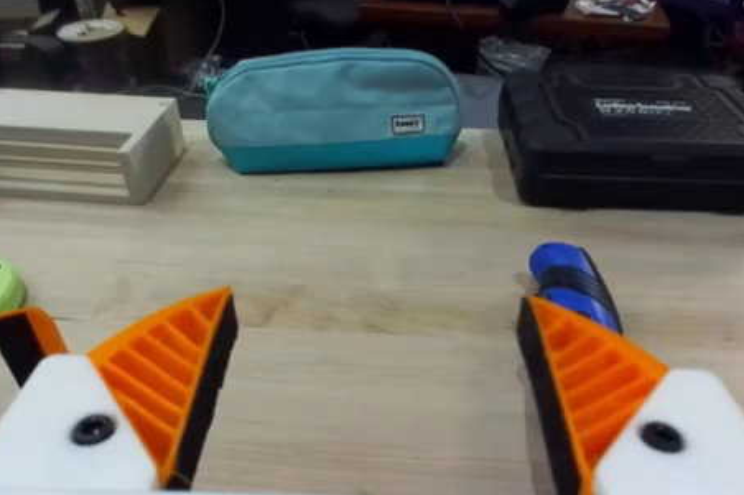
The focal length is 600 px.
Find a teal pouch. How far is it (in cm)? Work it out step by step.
Position in the image: (334, 107)
Edges: (206, 115), (461, 103)
Span in pixels = √((461 - 206)² + (115 - 103)²) = 255 px
Real span ≈ 23.6 cm
Distance = focal length · real span / span in pixels = 600 · 23.6 / 255 = 55.5 cm
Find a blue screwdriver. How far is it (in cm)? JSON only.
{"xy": [575, 285], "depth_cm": 38.5}
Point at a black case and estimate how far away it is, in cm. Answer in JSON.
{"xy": [649, 138], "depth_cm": 48.9}
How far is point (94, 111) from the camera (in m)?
0.56
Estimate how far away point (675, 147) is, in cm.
48.6
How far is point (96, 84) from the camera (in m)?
2.80
